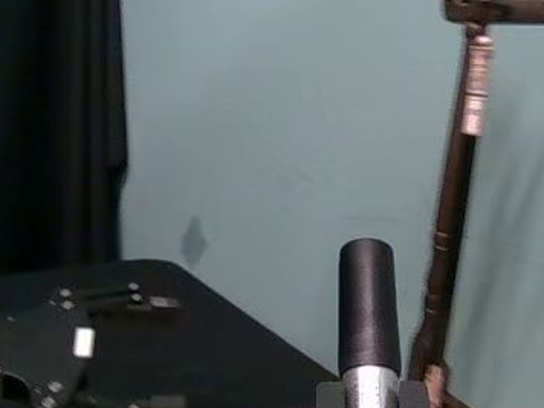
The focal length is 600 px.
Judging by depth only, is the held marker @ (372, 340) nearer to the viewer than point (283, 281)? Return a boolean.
True
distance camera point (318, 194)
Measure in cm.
About 61.6 centimetres.
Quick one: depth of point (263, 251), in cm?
About 70.2 centimetres.
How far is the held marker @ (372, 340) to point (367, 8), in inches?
About 17.2 inches.
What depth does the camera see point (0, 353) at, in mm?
About 336 millimetres.
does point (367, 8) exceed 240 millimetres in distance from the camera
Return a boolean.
True
